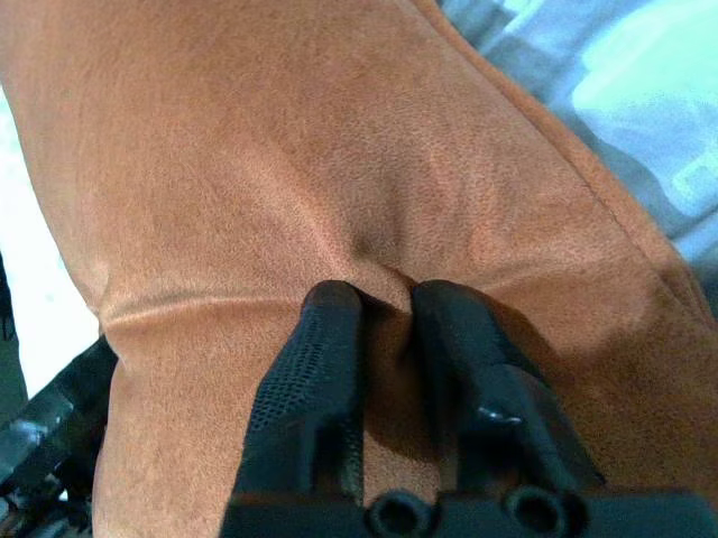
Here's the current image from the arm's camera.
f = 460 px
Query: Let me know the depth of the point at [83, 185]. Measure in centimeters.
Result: About 13.2 centimeters
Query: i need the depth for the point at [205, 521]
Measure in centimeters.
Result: About 9.7 centimeters
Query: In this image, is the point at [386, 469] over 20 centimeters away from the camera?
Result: No
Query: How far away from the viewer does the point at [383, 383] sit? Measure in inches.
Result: About 3.5 inches
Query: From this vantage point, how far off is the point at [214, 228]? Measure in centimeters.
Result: About 10.8 centimeters
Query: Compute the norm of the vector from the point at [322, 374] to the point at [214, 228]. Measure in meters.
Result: About 0.057 meters
